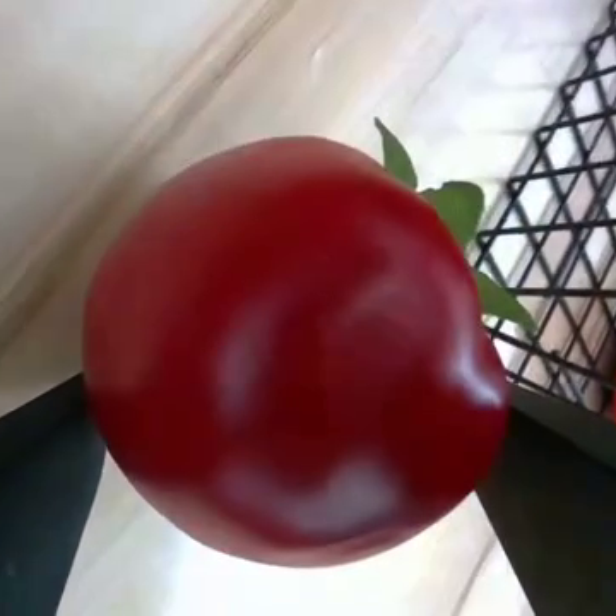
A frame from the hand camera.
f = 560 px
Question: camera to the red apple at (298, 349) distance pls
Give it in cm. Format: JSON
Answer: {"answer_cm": 6.8}

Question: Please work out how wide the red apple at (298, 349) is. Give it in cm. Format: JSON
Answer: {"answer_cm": 5.6}

